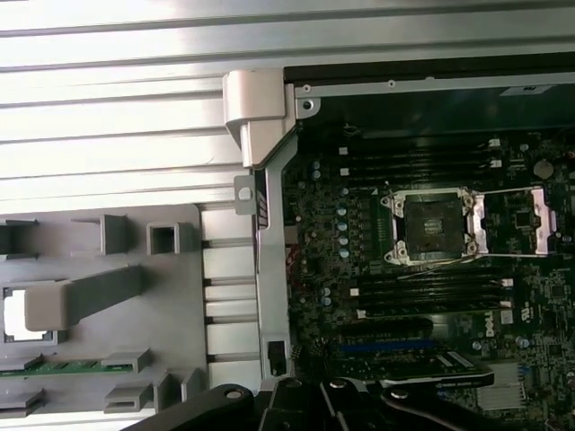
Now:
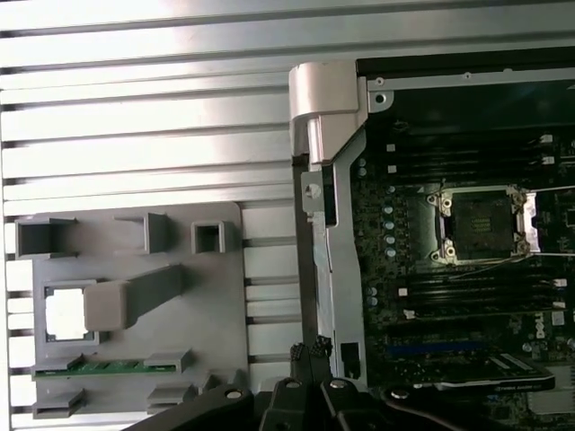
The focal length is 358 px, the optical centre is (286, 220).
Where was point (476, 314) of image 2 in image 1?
[428, 314]
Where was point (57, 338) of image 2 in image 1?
[16, 338]
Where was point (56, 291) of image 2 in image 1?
[14, 292]
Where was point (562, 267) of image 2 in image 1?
[511, 267]
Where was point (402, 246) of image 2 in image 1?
[356, 247]
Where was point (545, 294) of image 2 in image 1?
[494, 294]
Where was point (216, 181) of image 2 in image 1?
[177, 184]
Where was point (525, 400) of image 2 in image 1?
[474, 397]
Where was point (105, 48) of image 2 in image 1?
[66, 51]
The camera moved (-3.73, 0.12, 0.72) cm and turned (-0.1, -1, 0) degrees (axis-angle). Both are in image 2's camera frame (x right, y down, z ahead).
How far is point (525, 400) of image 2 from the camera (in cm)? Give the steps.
Match in image 1: (474, 397)
Lens distortion: small
With the camera's turn undone = (474, 397) rotated by (0.1, 1, 0) degrees = (482, 398)
Parallax in x = 482 − 525 = -43 px
Pixels from centre = 482 − 286 = 196 px
Depth = (focal length × move right − pixels from centre × move ahead) ÷ parallax = (358 × (-3.73) − 196 × 0.72) ÷ (-43) = (-1335.34 − 141.12) ÷ (-43) = -1476.46 ÷ (-43) = 34.3 cm
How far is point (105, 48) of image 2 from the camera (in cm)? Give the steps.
Match in image 1: (66, 51)
Lens distortion: small
With the camera's turn undone = (66, 51) rotated by (0.1, 1, 0) degrees = (74, 52)
Parallax in x = 74 − 105 = -31 px
Pixels from centre = 74 − 286 = -212 px
Depth = (focal length × move right − pixels from centre × move ahead) ÷ parallax = (358 × (-3.73) − (-212) × 0.72) ÷ (-31) = (-1335.34 − (-152.64)) ÷ (-31) = -1182.7 ÷ (-31) = 38.2 cm
